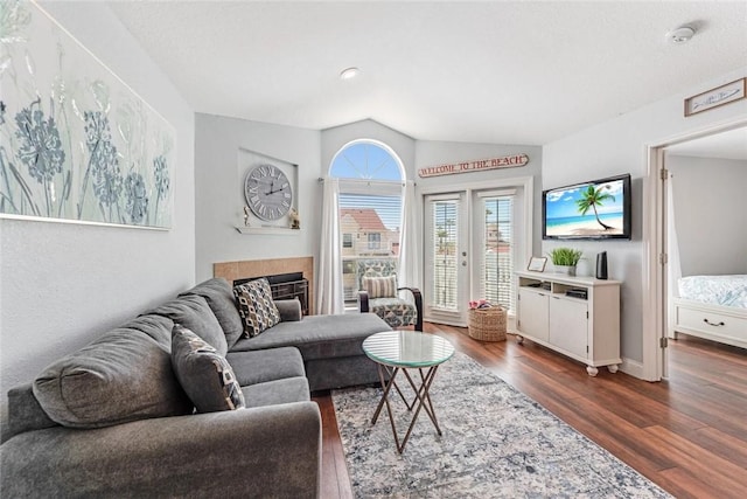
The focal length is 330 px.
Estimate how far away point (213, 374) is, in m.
1.180
